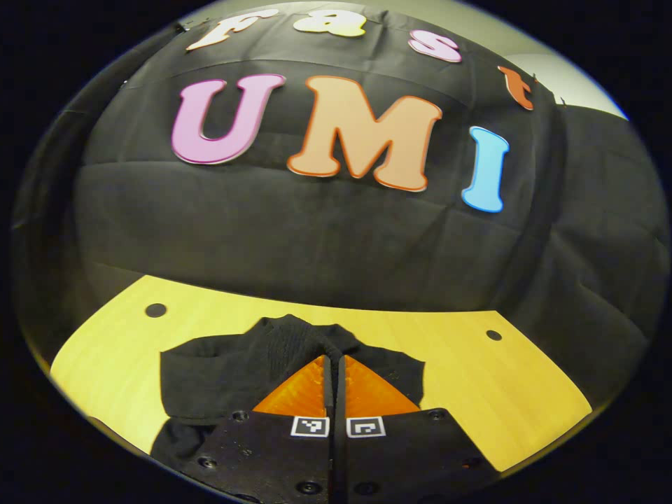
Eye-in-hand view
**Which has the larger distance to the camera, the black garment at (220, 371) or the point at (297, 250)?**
point at (297, 250)

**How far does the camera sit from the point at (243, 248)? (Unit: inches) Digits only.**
18.9

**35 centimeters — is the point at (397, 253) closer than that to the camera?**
nope

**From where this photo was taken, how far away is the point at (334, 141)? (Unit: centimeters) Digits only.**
42.7

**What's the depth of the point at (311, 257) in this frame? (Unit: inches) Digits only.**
19.9

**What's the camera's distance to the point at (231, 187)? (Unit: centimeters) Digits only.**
43.6

